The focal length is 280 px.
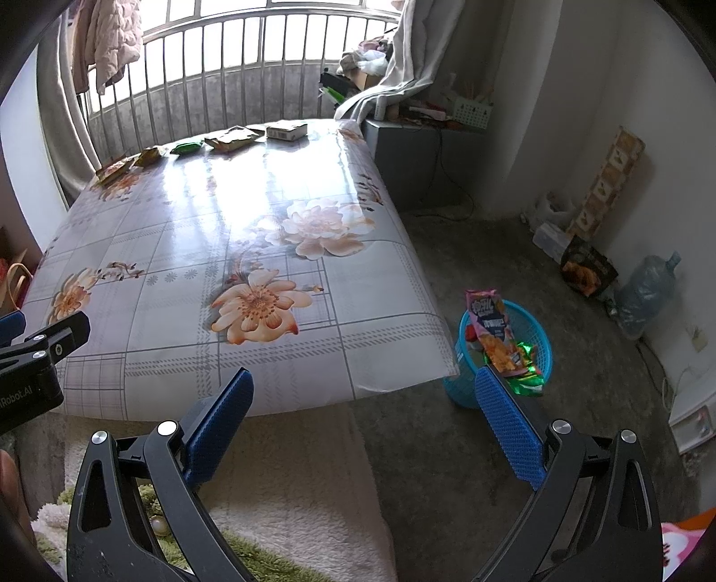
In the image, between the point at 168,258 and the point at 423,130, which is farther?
the point at 423,130

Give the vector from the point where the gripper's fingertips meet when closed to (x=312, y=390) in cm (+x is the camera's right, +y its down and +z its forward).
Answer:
(-3.9, 3.2, 5.7)

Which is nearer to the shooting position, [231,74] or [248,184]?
[248,184]

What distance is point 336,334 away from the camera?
0.213 m

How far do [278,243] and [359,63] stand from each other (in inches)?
57.80

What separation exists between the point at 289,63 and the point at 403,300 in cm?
211.9

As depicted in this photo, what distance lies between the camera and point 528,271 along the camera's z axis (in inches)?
40.50

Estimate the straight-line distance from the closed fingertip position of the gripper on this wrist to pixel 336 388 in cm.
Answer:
7.1

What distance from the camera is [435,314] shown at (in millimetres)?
254

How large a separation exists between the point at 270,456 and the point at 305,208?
0.269 meters

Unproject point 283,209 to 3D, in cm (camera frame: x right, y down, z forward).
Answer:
(-10.0, -10.2, 31.3)

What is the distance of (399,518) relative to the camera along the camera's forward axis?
464 mm

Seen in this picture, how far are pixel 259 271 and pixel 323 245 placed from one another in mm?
71

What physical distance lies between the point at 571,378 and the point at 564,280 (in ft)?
1.696

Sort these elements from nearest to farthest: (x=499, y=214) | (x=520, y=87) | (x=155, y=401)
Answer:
(x=155, y=401), (x=520, y=87), (x=499, y=214)

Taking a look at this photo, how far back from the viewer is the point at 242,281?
9.33 inches

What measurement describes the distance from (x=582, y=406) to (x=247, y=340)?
991mm

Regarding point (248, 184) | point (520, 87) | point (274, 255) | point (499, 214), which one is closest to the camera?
point (274, 255)

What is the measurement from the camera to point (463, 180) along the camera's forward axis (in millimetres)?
1141

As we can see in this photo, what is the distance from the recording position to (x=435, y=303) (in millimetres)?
270

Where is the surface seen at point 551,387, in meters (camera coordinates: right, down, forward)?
(0.588, 0.297, 0.692)

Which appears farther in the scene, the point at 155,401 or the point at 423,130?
the point at 423,130

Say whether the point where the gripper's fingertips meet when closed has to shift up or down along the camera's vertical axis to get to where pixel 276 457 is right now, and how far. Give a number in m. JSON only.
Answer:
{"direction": "down", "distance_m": 0.097}

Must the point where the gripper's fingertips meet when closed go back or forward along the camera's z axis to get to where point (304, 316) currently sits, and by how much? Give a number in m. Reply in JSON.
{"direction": "forward", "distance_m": 0.091}

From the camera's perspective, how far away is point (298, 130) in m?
0.463

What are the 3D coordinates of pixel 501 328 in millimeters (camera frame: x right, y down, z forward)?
(312, 78, 575)

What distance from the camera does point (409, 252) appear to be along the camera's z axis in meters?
0.302
